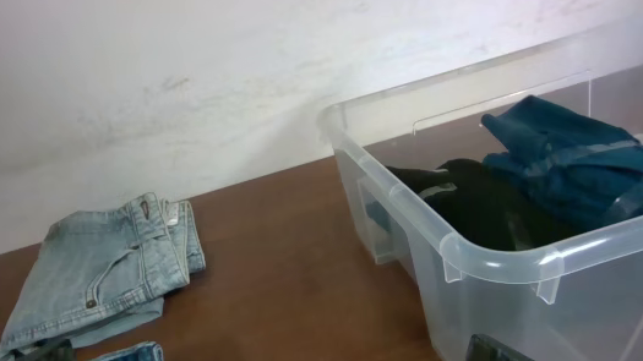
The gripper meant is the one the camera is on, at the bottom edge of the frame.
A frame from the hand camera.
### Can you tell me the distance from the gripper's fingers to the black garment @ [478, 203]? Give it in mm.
258 millimeters

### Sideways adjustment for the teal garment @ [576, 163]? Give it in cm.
23.2 centimeters right

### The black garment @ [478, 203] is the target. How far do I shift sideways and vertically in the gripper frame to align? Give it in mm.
153 millimeters right / 49 millimeters down

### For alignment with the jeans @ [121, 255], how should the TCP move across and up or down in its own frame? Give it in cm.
18.0 centimeters left / 17.4 centimeters down

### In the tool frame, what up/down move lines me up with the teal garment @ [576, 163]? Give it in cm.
2.3 centimeters down

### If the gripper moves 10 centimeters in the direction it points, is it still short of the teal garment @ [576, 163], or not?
yes

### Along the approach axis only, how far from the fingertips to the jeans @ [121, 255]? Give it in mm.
331 millimeters

